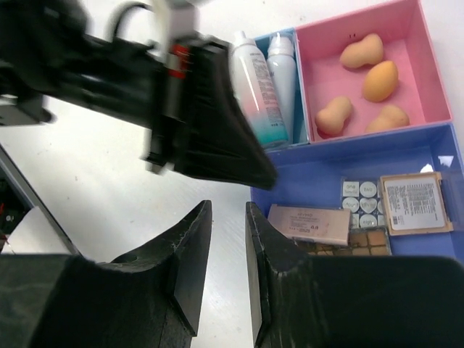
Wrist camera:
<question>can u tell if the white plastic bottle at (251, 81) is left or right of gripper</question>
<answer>Right.</answer>
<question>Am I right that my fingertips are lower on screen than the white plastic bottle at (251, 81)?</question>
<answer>Yes.</answer>
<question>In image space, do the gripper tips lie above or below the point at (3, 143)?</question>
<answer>Below.</answer>
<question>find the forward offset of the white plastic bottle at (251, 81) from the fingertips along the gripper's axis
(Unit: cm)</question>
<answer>Around 22.1 centimetres.</answer>
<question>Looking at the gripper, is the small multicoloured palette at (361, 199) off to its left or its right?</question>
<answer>Right.</answer>
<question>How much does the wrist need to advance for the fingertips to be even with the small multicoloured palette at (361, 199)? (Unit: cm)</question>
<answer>Around 12.3 centimetres.</answer>
